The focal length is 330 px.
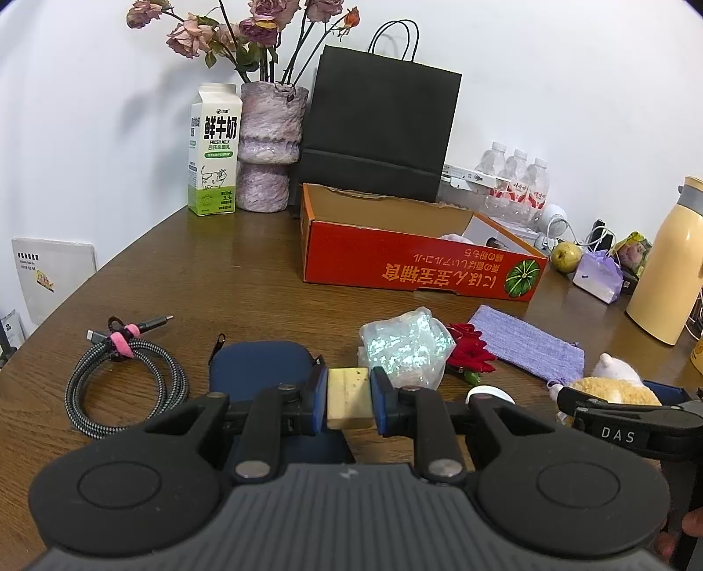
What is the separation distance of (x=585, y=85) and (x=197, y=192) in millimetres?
947

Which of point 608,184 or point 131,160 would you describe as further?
point 608,184

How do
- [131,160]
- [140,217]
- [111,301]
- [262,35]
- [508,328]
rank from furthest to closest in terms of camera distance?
[140,217]
[131,160]
[262,35]
[508,328]
[111,301]

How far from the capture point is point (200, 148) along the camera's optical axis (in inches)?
18.15

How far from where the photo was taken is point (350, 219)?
56.4cm

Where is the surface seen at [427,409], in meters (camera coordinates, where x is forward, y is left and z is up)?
(0.087, -0.022, -0.033)

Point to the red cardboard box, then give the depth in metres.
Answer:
(413,267), 0.369 metres

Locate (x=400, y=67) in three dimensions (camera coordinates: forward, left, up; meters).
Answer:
(0.475, -0.091, 0.398)

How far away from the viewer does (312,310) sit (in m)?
0.317

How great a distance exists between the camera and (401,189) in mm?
575

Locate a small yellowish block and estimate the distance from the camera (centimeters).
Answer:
(349, 395), 12.4 centimeters

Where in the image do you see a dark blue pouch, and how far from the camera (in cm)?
[259,366], 19.5 cm

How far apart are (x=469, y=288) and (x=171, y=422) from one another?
38.3 centimetres

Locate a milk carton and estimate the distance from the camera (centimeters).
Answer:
(213,151), 47.9 centimeters

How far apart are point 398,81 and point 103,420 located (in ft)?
2.011

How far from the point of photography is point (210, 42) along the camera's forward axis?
0.379 metres

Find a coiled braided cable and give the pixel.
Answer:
[125, 371]

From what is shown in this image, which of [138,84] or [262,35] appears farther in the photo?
[138,84]

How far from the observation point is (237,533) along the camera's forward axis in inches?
1.57

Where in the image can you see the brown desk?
[245, 303]

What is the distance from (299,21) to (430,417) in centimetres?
73.2

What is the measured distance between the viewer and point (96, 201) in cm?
63.9

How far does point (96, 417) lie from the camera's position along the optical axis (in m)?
0.153
